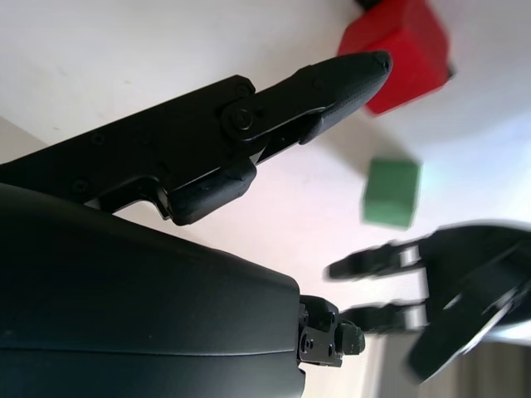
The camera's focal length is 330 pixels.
Prompt: With only the camera's flash lighting them and equally reflective surfaces, which should I tell someone will look brighter, the green block seen at (392, 192) or the red block seen at (398, 54)?
1: the green block
2: the red block
Response: 2

Prompt: With the gripper at the image centre, which of its sides is more likely to bump the red block seen at (398, 54), right or left?
1: right
2: left
Response: 1

Prompt: Cropping away the upper part of the picture bit by bit, which of the green block seen at (392, 192) or the red block seen at (398, 54) is the last to remain?
1: the green block
2: the red block
Response: 1

